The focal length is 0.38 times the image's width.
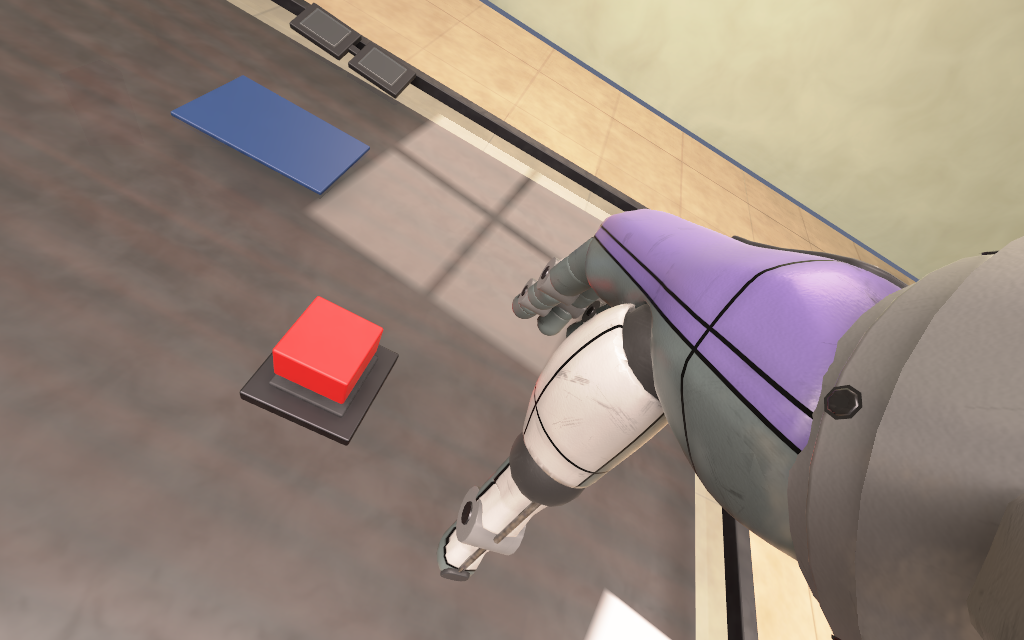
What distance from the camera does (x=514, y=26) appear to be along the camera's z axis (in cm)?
309.7

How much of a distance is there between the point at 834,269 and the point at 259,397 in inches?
14.10

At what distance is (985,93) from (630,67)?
2.307 metres

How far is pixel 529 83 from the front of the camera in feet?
8.873

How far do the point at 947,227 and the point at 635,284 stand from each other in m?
4.900

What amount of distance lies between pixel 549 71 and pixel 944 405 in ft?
11.108

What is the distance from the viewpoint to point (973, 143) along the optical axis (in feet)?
9.750

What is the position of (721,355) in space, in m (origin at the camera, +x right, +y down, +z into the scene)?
(0.032, 0.005, 0.064)

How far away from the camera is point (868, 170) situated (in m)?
3.275

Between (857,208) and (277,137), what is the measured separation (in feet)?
14.503

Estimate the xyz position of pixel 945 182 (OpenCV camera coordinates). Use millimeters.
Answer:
(3307, -1049, 3191)

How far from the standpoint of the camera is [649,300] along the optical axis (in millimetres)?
88

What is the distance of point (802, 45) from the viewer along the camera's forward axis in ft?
9.330

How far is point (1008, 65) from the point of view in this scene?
2.639m

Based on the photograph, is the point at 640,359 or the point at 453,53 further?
the point at 453,53

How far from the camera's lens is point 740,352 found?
0.062 m

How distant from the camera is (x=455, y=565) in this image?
13.7 cm

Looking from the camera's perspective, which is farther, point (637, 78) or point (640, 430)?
point (637, 78)

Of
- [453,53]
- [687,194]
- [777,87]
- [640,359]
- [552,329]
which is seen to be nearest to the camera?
[640,359]

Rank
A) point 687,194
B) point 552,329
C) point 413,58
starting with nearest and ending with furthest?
point 552,329, point 413,58, point 687,194

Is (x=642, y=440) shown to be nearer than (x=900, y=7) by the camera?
Yes

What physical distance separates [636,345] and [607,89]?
3.629m

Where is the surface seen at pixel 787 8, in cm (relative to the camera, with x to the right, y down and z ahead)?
(179.9, -203.4, 273.1)
